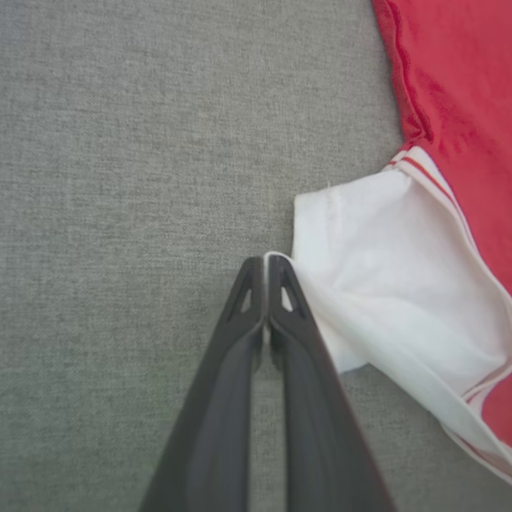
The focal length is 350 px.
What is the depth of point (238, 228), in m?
0.13
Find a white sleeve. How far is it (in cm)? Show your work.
Pixel: (388, 285)
Opposite edges: (353, 180), (486, 466)
Size in pixels = √((486 - 353)² + (466 - 180)²) = 315 px
Real size ≈ 13.0 cm
Distance = focal length · real size / size in pixels = 350 · 13.0 / 315 = 14.4 cm
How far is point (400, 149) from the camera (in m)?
0.16
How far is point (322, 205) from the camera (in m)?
0.13
